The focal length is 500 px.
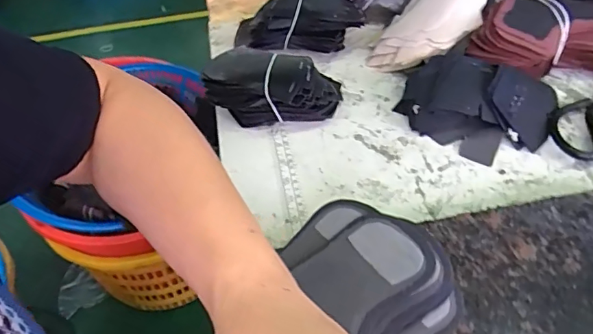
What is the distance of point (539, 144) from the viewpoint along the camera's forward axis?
0.52 metres

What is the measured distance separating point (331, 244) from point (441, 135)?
22.5cm

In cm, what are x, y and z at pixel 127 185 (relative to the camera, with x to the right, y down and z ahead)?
(-10.0, 1.1, 29.9)

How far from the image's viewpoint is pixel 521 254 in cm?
40.4

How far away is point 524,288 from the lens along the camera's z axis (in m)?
0.38

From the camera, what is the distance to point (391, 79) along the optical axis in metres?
0.62

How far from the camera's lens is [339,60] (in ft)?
2.19

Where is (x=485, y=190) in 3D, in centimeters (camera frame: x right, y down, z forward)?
(18.3, 2.2, 48.6)

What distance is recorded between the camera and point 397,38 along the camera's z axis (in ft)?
2.06

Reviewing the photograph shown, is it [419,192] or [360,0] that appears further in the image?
[360,0]

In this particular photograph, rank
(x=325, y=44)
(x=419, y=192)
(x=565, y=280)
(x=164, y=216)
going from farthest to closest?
(x=325, y=44), (x=419, y=192), (x=565, y=280), (x=164, y=216)

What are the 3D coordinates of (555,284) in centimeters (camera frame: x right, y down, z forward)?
(19.7, 8.9, 38.3)

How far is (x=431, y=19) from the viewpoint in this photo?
23.91 inches

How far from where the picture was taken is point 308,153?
537 millimetres

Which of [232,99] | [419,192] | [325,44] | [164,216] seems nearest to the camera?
[164,216]

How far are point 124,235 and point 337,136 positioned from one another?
0.62m

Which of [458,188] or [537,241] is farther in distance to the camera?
[458,188]

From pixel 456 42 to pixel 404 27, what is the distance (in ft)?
0.24

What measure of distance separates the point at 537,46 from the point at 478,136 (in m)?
0.12

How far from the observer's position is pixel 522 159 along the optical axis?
0.51 metres

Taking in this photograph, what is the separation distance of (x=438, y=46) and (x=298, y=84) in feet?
0.61

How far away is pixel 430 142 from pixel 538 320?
0.22m

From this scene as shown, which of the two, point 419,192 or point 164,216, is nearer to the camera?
point 164,216
